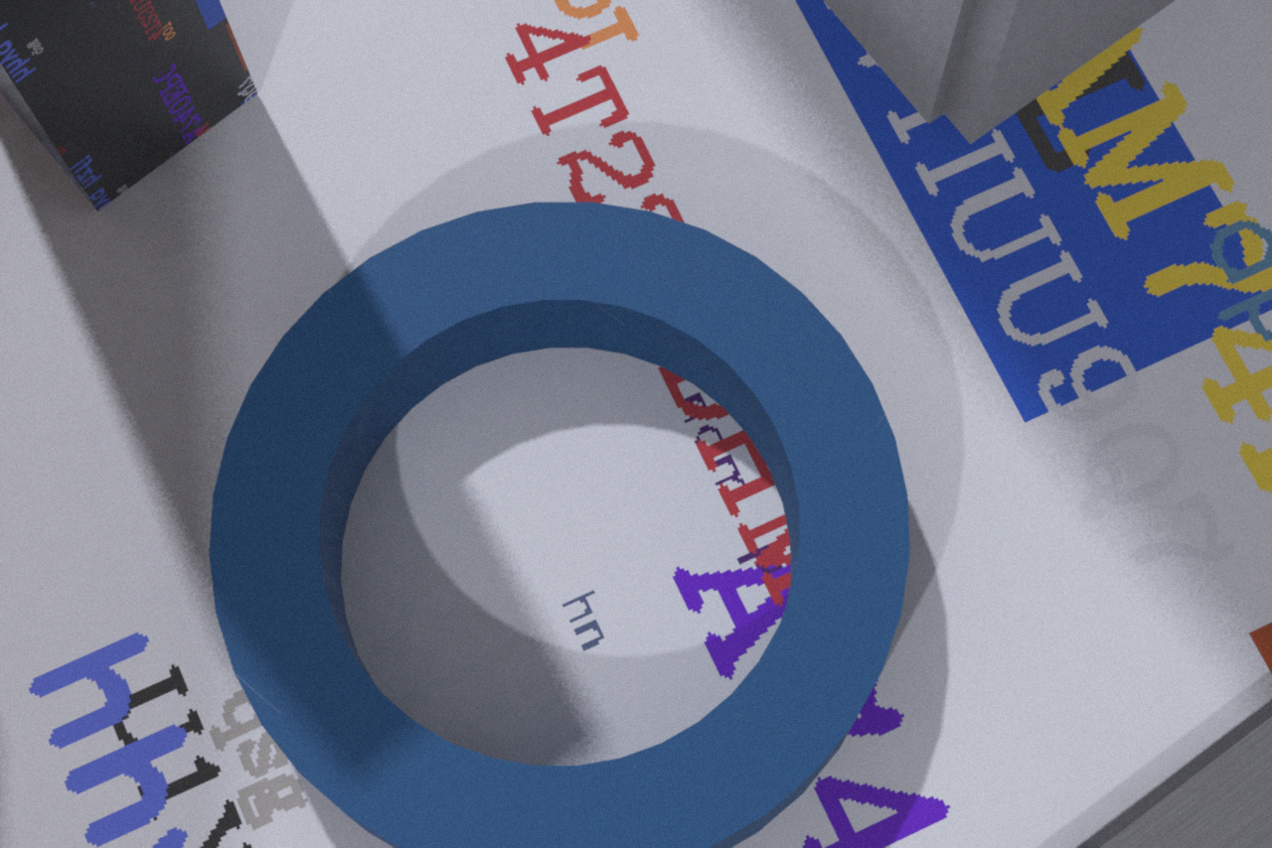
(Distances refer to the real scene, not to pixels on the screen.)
- direct distance the point at (190, 40)–the point at (916, 627): 16 cm.
- the point at (190, 40) distance from viewpoint: 35 cm.
- the point at (1065, 449) distance from lens: 36 cm.
- estimated depth of the point at (916, 627): 35 cm.
